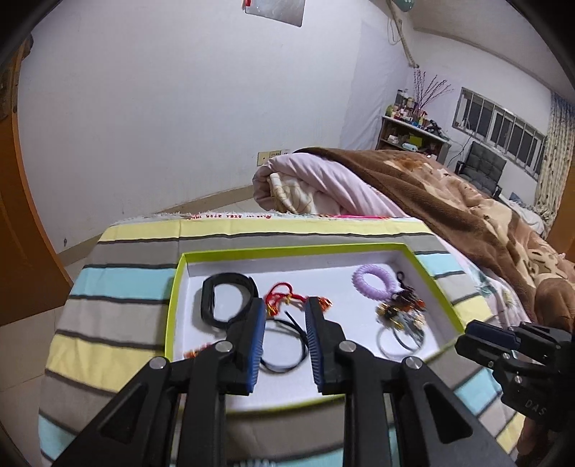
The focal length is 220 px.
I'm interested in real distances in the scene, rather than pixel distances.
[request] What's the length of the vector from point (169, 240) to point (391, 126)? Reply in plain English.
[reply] Measured in 3D, the distance from point (169, 240) to point (391, 126) is 2424 millimetres.
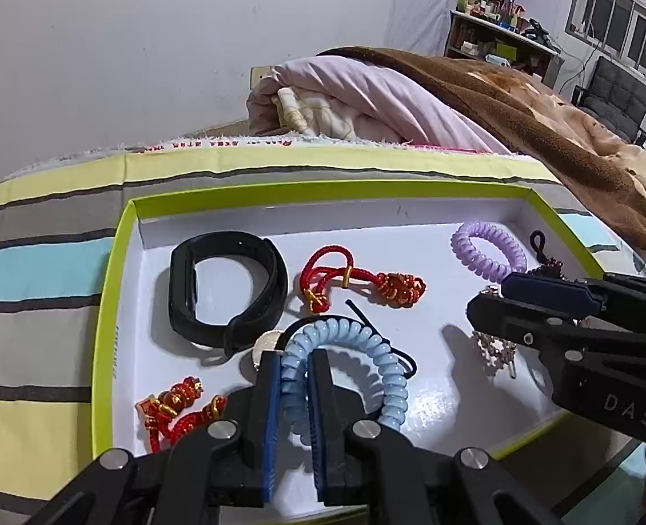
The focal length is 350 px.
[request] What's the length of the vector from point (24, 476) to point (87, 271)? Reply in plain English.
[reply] Measured in 3D, the distance from point (24, 476) to point (87, 271) is 112 millimetres.
